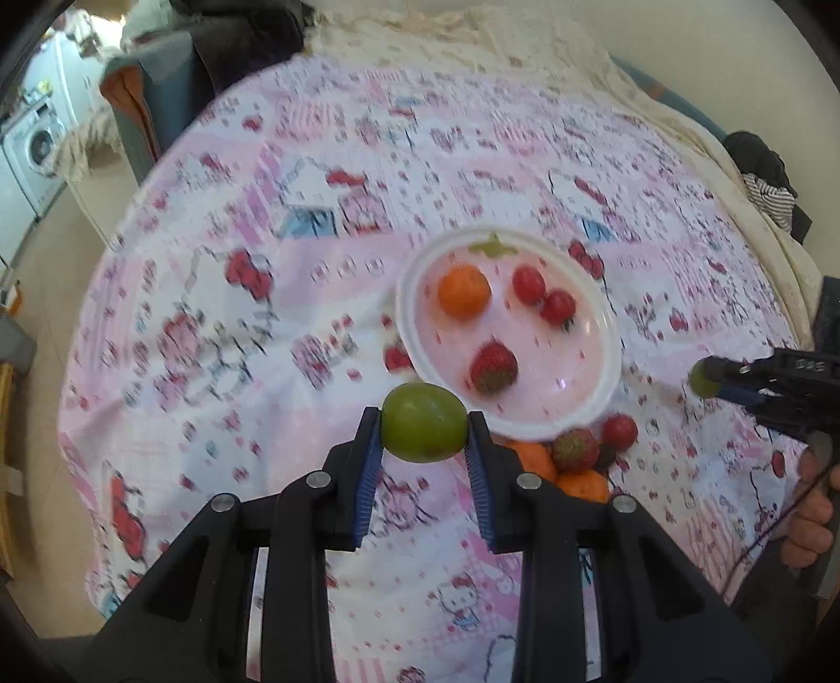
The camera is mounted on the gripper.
Suppose the larger green fruit near (423, 421) leans over sideways onto the oranges. Which side of the larger green fruit near (423, 421) should be propped, left or right, camera's view? right
Tallying items from right to left across the image, does the larger green fruit near (423, 421) get tallied before the oranges? no
